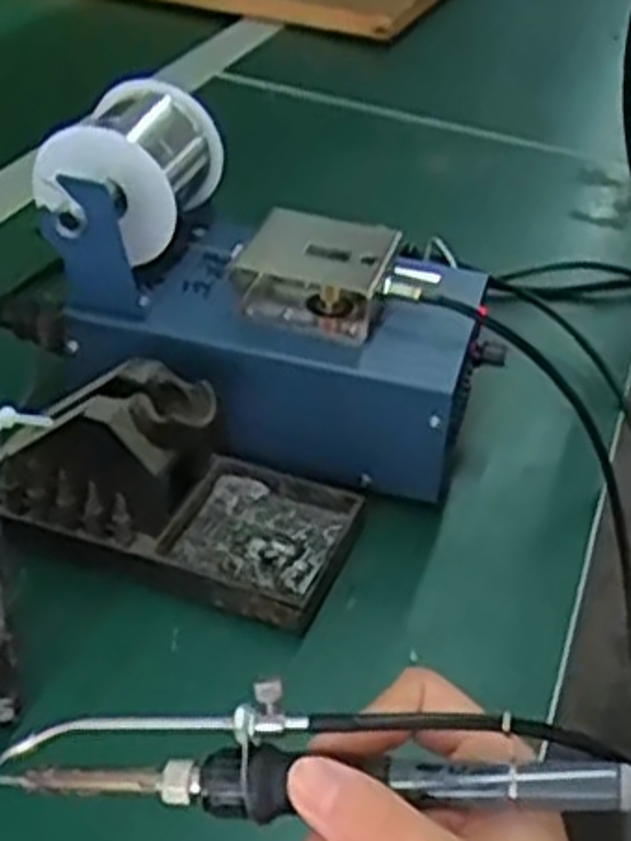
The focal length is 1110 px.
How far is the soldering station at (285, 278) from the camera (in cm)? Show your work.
Edges: (31, 186), (472, 370)
Real size ≈ 22.8 cm
Apparent size = √((472 − 31)² + (370 − 186)²) = 478 px
Depth = focal length × real size / apparent size = 1110 × 22.8 / 478 = 52.9 cm
